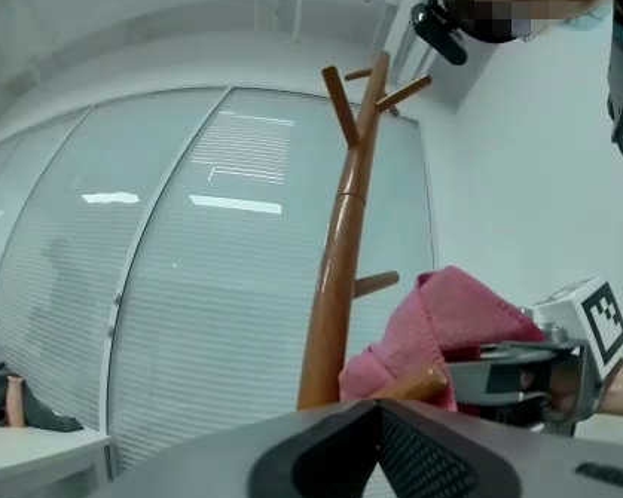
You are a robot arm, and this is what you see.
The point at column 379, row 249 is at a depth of 75.1 centimeters.
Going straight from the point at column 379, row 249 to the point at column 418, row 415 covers 71.5 centimeters.
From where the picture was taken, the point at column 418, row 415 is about 6.6 centimeters away.
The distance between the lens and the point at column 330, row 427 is 6.6 centimeters.
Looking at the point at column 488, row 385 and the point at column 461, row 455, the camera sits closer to the point at column 461, row 455.
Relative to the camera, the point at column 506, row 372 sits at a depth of 8.7 centimeters.
